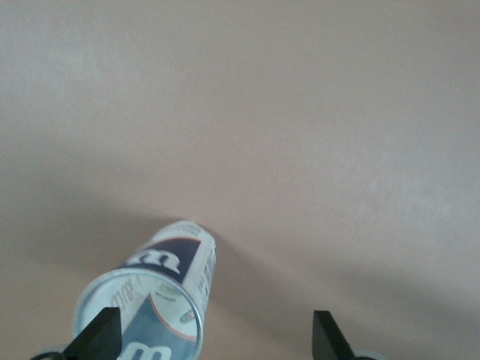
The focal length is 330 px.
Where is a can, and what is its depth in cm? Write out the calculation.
Pixel: (161, 269)
Endpoints: (123, 263), (196, 359)
Span in pixels = sqrt((196 - 123)**2 + (359 - 263)**2) = 121 px
Physical span ~ 8.2 cm
Depth = focal length * physical span / span in pixels = 330 * 8.2 / 121 = 22.4 cm
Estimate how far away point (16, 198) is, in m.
0.385
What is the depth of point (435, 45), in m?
0.375
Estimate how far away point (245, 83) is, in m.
0.376
